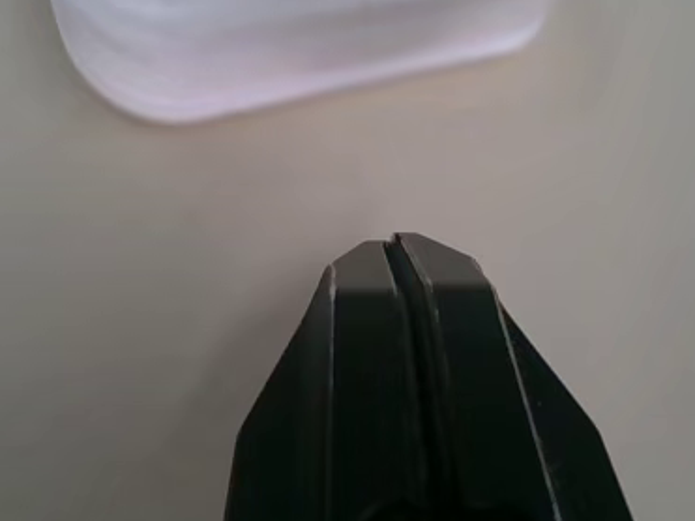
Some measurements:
Checking: how far is the point at (x=325, y=289) from my camera right now? Answer: It's about 3.0 in away.
Calculate the distance from the point at (x=268, y=388) to the point at (x=484, y=295). Answer: That's roughly 0.9 in.
Say the depth of the point at (x=242, y=446). Answer: The point at (x=242, y=446) sits about 2.5 in away.
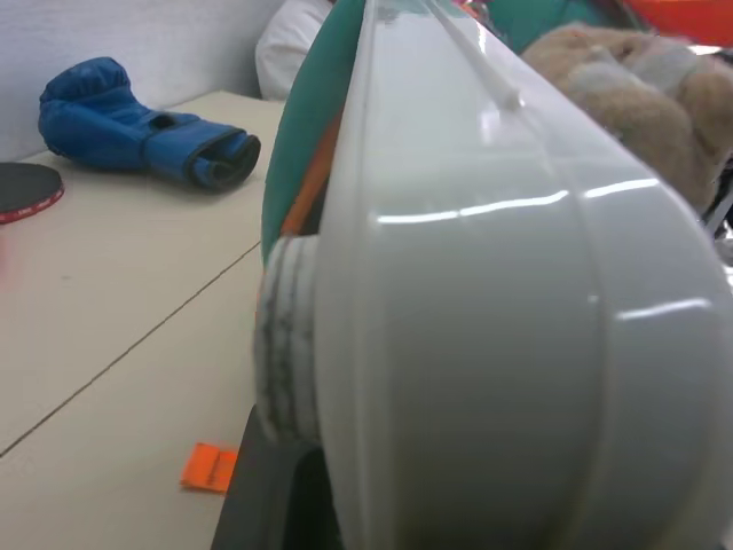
Checking: how far is the point at (x=410, y=78) from my camera right now? Answer: It's about 3.5 in away.
Calculate the distance from the point at (x=410, y=78) to the point at (x=57, y=117). Answer: That's roughly 24.2 in.
Say the depth of the point at (x=422, y=154). Answer: The point at (x=422, y=154) sits about 2.5 in away.
